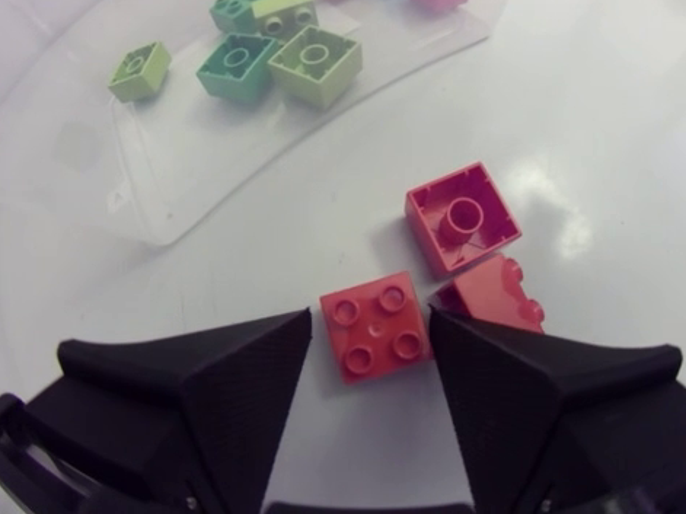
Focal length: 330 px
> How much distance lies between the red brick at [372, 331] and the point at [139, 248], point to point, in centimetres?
12.4
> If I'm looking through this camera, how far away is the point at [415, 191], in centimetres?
11.0
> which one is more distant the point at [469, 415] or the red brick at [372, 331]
red brick at [372, 331]
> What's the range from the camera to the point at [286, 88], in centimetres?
13.9
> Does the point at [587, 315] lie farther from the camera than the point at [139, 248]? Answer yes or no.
No.
